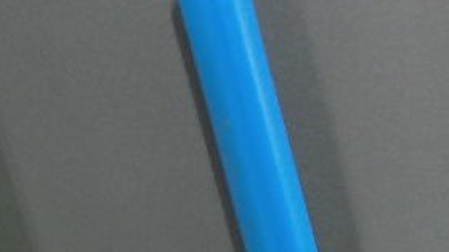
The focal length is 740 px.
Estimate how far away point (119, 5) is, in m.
0.171
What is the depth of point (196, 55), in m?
0.160
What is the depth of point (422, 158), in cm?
17.3
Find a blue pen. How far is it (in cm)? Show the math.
Location: (217, 4)
Opposite edges: (246, 248), (311, 231)
Size in the image = √((311 - 246)² + (248 - 231)²) = 67 px
True size ≈ 1.5 cm
Distance from the camera = focal length × true size / size in the image = 740 × 1.5 / 67 = 16.6 cm
